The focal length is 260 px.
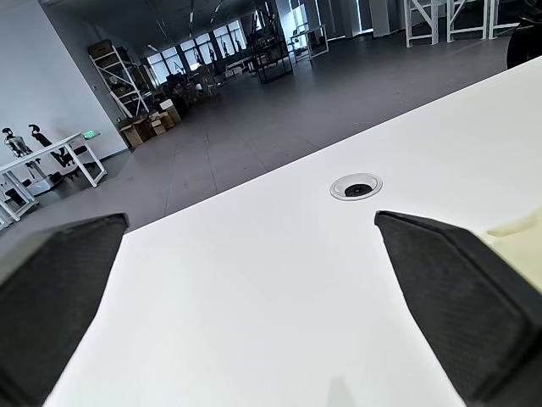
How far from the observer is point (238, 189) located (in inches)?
17.48

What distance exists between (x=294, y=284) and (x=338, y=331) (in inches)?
2.41

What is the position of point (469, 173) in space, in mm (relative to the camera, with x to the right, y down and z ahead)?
(227, -47, 291)

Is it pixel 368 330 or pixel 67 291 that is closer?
pixel 67 291

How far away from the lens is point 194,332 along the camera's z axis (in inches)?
9.47

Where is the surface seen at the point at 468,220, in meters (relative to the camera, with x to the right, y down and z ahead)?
(0.184, 0.006, 0.237)

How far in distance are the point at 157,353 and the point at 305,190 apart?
0.262m

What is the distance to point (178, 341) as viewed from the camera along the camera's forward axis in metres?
0.240

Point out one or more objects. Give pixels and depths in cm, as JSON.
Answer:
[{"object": "shirt", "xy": [517, 228], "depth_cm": 21.2}]

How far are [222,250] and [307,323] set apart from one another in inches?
6.03

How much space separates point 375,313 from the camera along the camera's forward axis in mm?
198

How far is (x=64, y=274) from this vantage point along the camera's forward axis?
0.214 ft

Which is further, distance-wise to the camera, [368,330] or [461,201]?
[461,201]

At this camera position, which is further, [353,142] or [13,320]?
[353,142]

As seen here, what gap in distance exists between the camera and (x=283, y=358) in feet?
0.642

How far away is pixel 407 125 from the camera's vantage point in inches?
16.82

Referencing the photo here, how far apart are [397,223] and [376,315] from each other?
14.0cm

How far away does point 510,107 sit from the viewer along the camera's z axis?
371 millimetres
